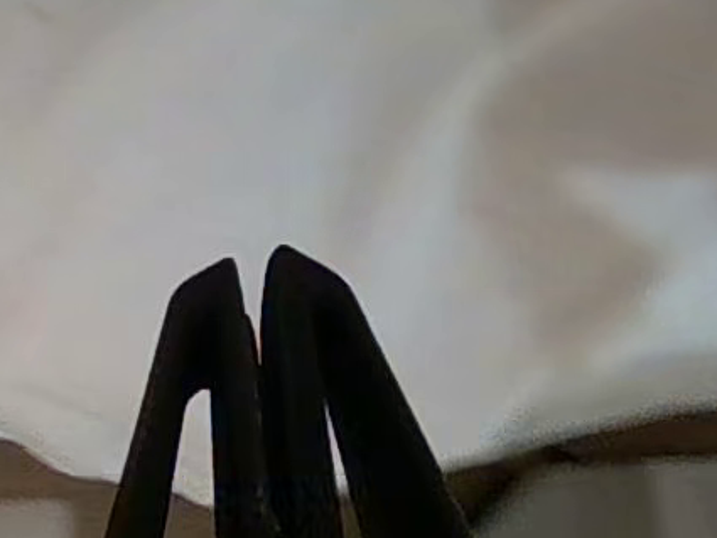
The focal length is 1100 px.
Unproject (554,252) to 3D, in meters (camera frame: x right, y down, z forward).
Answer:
(0.063, -0.005, 0.387)

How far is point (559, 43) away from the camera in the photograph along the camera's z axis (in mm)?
352

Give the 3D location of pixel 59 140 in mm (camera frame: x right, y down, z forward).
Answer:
(-96, -41, 347)

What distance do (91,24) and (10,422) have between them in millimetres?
200

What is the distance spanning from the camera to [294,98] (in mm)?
350

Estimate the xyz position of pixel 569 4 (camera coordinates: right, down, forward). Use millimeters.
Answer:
(60, -78, 349)

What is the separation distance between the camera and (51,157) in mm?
351

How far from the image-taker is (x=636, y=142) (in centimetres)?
36.5

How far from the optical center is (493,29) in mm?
349

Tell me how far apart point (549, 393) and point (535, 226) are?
82mm

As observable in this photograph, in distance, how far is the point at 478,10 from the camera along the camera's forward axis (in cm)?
34.6

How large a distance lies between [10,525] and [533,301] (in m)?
0.567

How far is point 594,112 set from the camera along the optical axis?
0.360m

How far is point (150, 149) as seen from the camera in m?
0.352

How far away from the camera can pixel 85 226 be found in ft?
1.208

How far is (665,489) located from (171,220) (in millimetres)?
420

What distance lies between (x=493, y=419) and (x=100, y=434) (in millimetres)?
161

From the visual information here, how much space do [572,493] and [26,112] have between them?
0.449m
